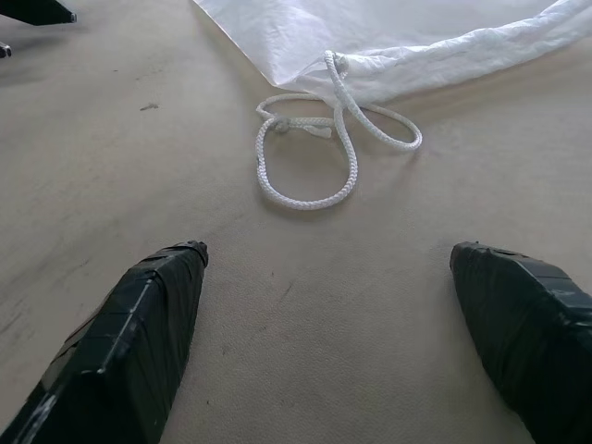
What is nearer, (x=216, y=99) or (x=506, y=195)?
(x=506, y=195)

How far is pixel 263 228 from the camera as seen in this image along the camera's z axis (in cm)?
11.6

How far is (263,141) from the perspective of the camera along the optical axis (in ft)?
0.479

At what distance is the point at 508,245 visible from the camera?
10.8 centimetres

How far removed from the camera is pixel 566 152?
5.31 inches

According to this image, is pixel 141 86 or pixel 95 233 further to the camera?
pixel 141 86

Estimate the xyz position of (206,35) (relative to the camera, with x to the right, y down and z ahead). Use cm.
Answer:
(-5.3, -11.5, 22.4)

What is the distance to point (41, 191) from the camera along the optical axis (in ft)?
0.448

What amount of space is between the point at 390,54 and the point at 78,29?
8.65 inches

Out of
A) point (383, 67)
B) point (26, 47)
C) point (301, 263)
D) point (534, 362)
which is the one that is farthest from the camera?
point (26, 47)

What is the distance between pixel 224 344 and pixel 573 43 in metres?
0.223

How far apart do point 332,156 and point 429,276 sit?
57 mm

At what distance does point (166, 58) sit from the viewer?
0.698 ft

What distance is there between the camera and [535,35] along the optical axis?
175 millimetres

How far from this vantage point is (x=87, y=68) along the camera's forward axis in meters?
0.211

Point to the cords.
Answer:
[319,153]

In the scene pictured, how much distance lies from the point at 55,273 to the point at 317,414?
3.45 inches

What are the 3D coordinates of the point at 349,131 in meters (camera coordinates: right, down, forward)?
(0.023, -0.036, 0.146)
